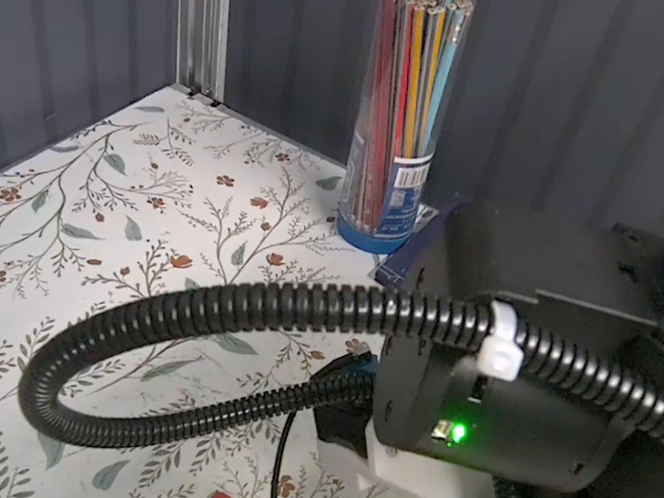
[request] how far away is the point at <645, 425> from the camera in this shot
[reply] 0.137 meters.
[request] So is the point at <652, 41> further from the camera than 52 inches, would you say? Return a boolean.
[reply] False
